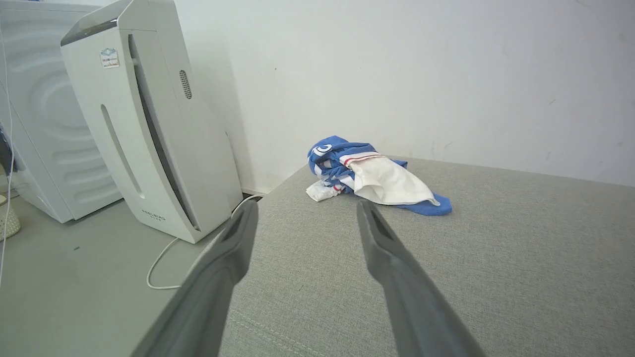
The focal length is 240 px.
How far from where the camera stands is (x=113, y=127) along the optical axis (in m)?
0.755

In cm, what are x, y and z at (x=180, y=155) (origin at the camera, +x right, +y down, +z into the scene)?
(-44.0, -5.8, 79.7)

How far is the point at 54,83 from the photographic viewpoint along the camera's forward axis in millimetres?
947

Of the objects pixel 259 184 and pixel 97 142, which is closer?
pixel 97 142

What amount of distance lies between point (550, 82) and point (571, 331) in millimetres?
565

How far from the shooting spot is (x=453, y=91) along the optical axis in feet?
2.055

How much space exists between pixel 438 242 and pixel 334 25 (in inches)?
25.70

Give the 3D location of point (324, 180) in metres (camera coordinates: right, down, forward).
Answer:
(0.015, 0.013, 0.421)

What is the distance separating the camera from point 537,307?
0.727 ft

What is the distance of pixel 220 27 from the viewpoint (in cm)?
87.3

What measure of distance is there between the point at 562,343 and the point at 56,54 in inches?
62.69

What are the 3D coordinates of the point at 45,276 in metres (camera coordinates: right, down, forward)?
(-0.976, 0.372, 0.830)

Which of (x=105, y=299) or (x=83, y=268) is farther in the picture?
(x=83, y=268)

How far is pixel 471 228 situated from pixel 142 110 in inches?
32.03

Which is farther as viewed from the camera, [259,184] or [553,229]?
[259,184]

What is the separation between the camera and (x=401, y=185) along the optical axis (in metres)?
0.371

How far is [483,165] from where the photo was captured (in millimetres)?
664

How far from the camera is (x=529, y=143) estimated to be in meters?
0.594

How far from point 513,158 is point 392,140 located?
0.315 metres

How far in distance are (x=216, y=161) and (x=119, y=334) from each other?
0.594 meters

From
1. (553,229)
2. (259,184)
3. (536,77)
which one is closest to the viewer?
(553,229)

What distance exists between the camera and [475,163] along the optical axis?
672 millimetres

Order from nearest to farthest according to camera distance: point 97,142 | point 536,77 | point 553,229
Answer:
point 553,229
point 536,77
point 97,142
